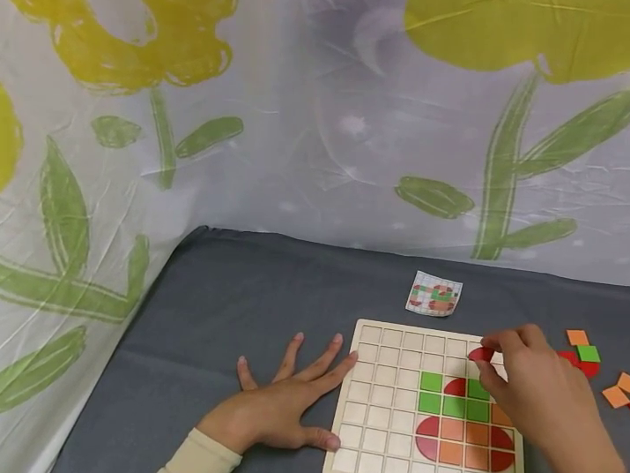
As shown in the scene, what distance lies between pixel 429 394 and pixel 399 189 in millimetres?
287

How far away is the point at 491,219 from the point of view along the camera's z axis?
0.559 m

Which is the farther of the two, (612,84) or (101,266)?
(101,266)

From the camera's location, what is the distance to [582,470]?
0.304m

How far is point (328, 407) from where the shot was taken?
0.507 meters

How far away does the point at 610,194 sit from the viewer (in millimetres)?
473

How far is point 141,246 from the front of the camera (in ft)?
1.840

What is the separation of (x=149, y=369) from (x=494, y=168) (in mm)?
512

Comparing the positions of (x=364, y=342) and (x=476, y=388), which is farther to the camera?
(x=364, y=342)

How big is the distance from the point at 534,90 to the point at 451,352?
1.210ft

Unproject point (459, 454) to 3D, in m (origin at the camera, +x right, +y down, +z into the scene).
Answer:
(0.166, 0.279, 0.464)

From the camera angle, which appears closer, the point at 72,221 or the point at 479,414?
the point at 72,221

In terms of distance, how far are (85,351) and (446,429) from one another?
16.73 inches

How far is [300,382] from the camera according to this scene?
504mm

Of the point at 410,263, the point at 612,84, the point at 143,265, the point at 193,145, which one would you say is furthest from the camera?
the point at 410,263

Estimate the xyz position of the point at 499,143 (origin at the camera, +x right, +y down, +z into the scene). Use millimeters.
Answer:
(190, -106, 429)

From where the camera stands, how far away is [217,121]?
0.505m

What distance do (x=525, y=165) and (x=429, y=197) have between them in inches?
4.69

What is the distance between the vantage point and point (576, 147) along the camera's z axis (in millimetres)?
434

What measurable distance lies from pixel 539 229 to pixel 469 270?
0.444ft

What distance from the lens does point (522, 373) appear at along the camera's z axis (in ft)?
1.218

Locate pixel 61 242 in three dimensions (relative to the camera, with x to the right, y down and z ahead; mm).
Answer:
(-214, 6, 391)

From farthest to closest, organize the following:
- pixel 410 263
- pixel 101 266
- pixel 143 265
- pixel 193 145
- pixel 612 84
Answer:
pixel 410 263
pixel 143 265
pixel 193 145
pixel 101 266
pixel 612 84
